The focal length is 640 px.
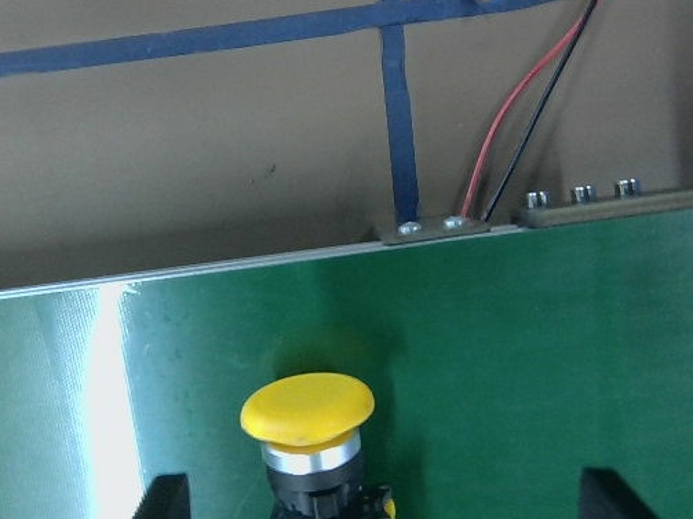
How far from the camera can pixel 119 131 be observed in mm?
270

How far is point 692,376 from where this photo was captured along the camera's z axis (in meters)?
0.20

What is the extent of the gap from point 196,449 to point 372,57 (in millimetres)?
167

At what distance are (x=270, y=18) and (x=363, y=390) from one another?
157mm

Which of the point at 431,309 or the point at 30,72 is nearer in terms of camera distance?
the point at 431,309

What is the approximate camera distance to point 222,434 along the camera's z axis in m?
0.21

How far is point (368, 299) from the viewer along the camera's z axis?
206 mm

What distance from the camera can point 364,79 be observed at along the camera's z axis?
26.5 centimetres

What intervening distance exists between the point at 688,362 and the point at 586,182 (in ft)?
0.30

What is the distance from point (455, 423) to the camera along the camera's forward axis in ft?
0.69

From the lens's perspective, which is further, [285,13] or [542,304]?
[285,13]

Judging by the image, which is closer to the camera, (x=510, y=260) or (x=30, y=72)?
(x=510, y=260)

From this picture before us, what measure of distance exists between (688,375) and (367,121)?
0.493ft

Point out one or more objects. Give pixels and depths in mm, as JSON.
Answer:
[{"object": "yellow button", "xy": [310, 475], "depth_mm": 190}]

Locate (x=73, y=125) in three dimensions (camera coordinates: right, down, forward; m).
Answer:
(-0.116, -0.057, 0.270)

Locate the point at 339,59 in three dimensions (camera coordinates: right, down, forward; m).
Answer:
(-0.003, -0.083, 0.264)

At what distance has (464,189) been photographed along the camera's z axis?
269 millimetres

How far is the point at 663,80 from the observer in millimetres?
262
